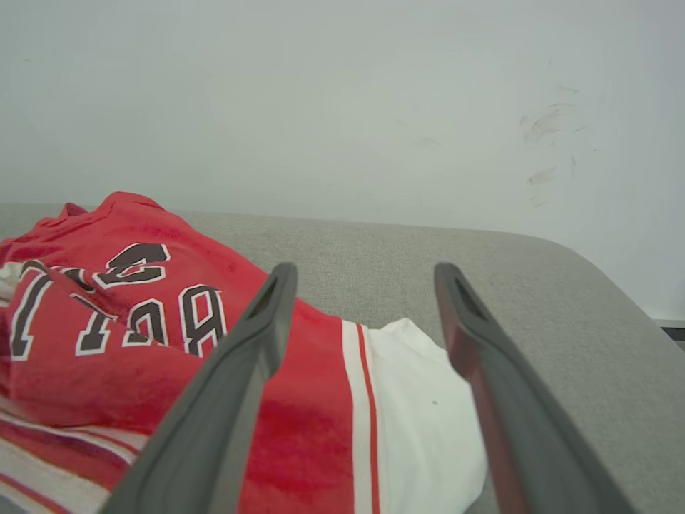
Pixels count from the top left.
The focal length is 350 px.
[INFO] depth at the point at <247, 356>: 8 cm
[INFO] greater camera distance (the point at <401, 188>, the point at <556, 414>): The point at <401, 188>
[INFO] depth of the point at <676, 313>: 73 cm
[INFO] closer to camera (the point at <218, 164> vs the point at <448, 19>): The point at <448, 19>
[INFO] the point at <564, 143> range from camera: 56 cm
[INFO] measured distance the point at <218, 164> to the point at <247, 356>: 60 cm
